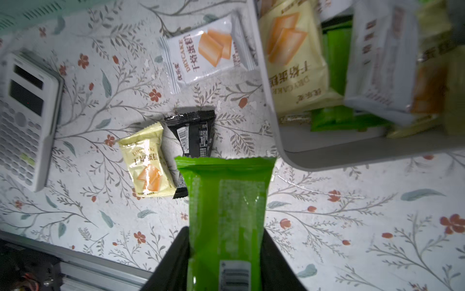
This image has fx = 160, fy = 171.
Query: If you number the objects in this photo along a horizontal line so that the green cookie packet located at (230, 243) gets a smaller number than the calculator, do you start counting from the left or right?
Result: Right.
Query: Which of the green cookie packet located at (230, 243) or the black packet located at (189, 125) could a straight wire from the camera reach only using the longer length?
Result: The black packet.
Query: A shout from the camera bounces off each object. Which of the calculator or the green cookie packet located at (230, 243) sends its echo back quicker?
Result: The green cookie packet.
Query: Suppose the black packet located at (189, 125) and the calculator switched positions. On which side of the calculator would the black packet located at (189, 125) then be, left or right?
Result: Left.
